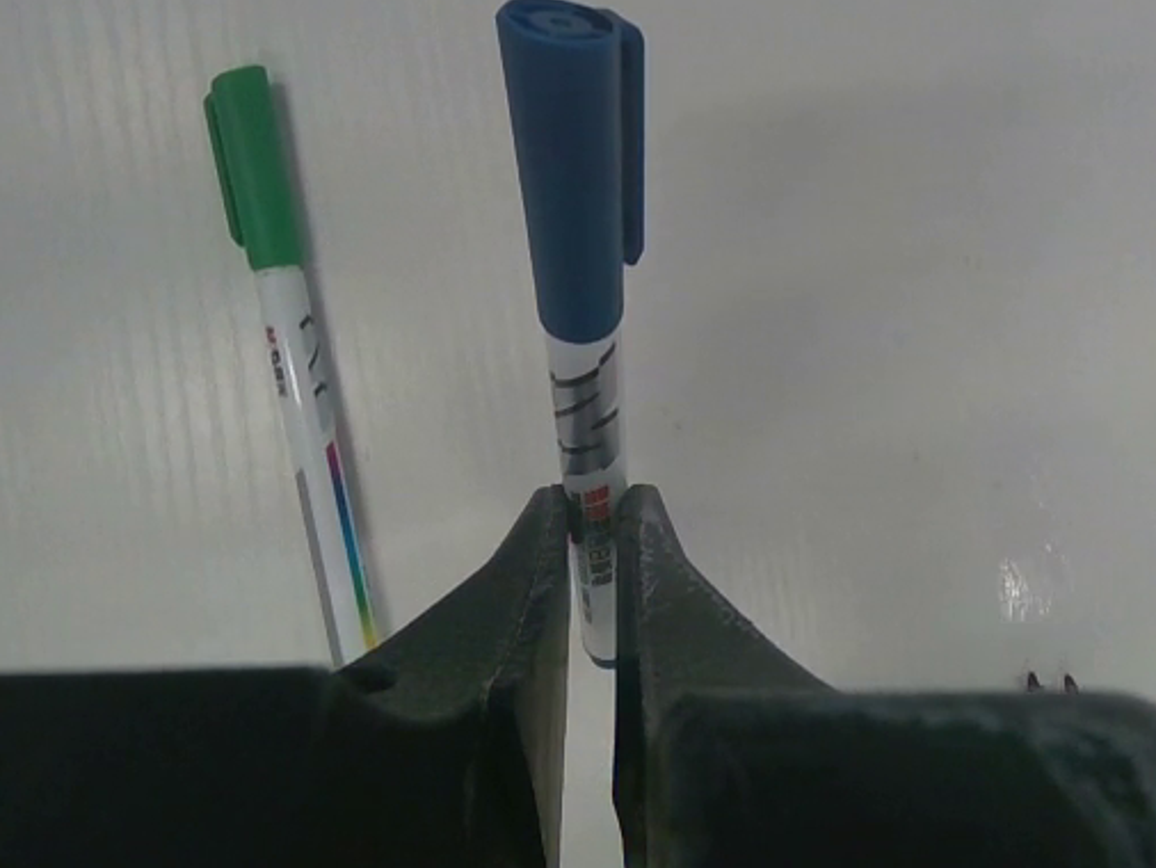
Give me the depth of the blue cap seen at (x=570, y=55).
1. 8 cm 2. 4 cm
1.
Could you tell me how long the green cap seen at (x=238, y=106) is in the real world?
1. 7 cm 2. 4 cm
2.
Can the hand, opened 3 cm, get around the green cap seen at (x=238, y=106)?
1. No 2. Yes
2.
